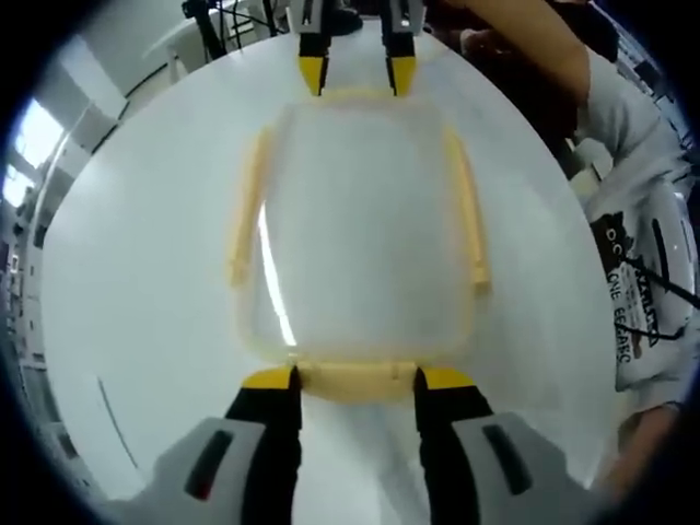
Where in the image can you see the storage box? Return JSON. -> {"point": [357, 229]}
